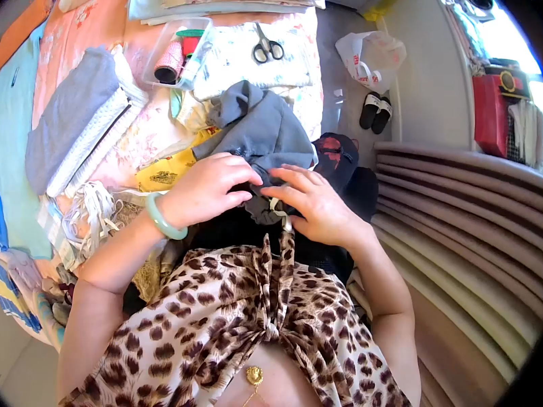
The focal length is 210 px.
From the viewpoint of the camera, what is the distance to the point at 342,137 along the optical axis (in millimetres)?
518

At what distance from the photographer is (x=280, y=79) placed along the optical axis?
37.3 cm

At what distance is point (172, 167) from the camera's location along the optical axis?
393 mm

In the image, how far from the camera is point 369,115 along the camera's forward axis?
1033mm

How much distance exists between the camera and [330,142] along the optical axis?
459mm

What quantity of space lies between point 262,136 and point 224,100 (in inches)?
3.78

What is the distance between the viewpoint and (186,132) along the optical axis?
1.315 feet

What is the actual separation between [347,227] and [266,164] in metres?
0.175

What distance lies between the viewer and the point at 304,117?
0.451m

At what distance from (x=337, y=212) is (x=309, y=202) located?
0.141ft

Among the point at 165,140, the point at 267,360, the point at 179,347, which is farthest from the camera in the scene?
the point at 165,140

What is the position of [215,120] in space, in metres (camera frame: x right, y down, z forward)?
(-0.100, -0.152, 0.348)

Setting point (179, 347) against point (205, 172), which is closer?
point (179, 347)

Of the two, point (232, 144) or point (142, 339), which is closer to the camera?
point (142, 339)

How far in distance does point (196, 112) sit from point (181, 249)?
0.319 m

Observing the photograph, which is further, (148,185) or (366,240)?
(148,185)

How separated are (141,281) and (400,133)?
1367 mm

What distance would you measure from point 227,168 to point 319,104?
0.337 metres

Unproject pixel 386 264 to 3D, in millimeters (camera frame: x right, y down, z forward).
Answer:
(190, 98, 293)

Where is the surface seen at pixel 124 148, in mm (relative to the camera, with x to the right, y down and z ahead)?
(-329, -126, 375)

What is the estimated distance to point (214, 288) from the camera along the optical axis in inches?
8.71

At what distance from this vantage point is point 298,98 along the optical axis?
429 mm

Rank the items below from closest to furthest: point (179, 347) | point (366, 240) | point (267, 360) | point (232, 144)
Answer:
point (179, 347), point (267, 360), point (366, 240), point (232, 144)
